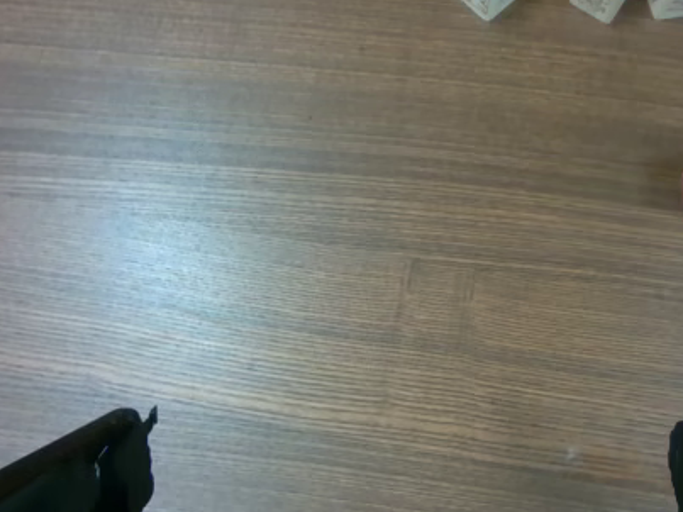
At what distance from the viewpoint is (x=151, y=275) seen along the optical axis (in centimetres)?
33.1

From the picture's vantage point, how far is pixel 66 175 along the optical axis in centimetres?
35.0

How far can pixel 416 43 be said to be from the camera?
1.094ft

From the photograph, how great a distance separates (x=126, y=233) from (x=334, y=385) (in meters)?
0.150

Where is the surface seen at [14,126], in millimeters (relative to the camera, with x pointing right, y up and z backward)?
(-195, 79, -360)

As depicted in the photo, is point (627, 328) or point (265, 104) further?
point (265, 104)

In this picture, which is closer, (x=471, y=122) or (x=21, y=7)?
(x=471, y=122)

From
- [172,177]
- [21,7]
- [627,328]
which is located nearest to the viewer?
[627,328]

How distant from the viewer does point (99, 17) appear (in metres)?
0.367

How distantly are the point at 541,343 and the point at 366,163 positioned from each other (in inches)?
5.63

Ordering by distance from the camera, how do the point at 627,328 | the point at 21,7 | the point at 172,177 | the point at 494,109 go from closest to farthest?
the point at 627,328
the point at 494,109
the point at 172,177
the point at 21,7

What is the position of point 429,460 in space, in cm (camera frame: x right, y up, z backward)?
(4.7, -10.8, -29.0)

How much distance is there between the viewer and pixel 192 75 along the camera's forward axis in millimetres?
350

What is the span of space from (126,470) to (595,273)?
10.52 inches

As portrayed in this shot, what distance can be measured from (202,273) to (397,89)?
157 mm

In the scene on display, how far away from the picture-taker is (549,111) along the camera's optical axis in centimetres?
31.4

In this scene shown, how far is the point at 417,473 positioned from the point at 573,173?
0.189 m

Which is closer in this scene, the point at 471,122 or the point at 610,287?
the point at 610,287

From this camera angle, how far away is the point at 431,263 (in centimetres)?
30.8

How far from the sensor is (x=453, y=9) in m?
0.334

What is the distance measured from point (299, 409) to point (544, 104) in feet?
0.741

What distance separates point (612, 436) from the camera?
27.7 cm

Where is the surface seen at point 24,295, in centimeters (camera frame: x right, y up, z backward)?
(-17.7, -2.2, -33.9)
